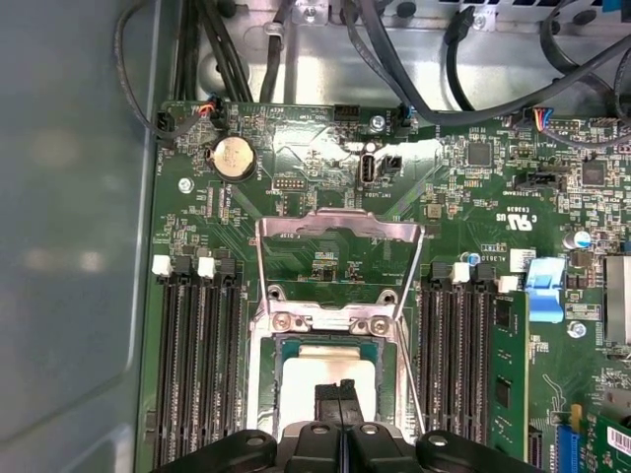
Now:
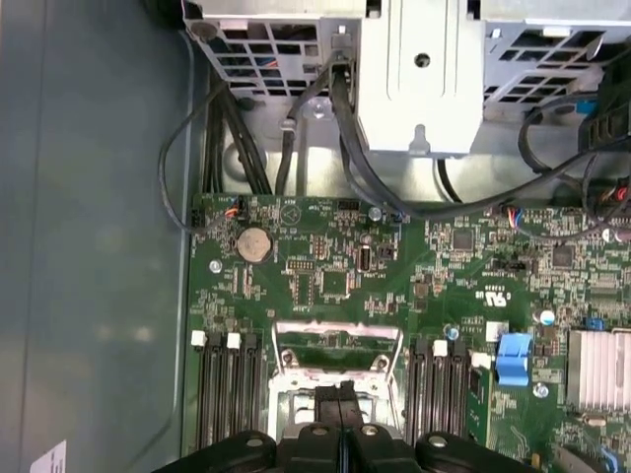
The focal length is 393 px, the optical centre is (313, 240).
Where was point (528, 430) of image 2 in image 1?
[564, 378]
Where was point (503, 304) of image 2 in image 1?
[528, 227]
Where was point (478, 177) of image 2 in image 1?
[493, 90]
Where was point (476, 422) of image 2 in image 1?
[508, 361]
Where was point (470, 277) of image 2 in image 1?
[490, 197]
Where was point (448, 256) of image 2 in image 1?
[463, 173]
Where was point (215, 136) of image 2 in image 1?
[189, 43]
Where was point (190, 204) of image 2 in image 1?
[157, 108]
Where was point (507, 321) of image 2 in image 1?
[534, 248]
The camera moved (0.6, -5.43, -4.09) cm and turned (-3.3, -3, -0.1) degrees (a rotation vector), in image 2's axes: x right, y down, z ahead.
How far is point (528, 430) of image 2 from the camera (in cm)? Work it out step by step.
In image 1: (564, 378)
Lens distortion: small
With the camera's turn undone = (564, 378) rotated by (3.3, 3, 0.1) degrees = (589, 358)
Disparity in y = 358 − 430 = -72 px
Pixels from centre = 358 − 240 = 118 px
Depth = (focal length × move down − pixels from centre × move ahead) / disparity = (393 × (-5.43) − 118 × (-4.09)) / (-72) = (-2133.99 − (-482.62)) / (-72) = -1651.37 / (-72) = 22.9 cm
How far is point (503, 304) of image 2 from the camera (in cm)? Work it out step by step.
In image 1: (528, 227)
Lens distortion: small
With the camera's turn undone = (528, 227) rotated by (3.3, 3, 0.1) degrees = (556, 204)
Disparity in y = 204 − 304 = -100 px
Pixels from centre = 204 − 240 = -36 px
Depth = (focal length × move down − pixels from centre × move ahead) / disparity = (393 × (-5.43) − (-36) × (-4.09)) / (-100) = (-2133.99 − 147.24) / (-100) = -2281.23 / (-100) = 22.8 cm
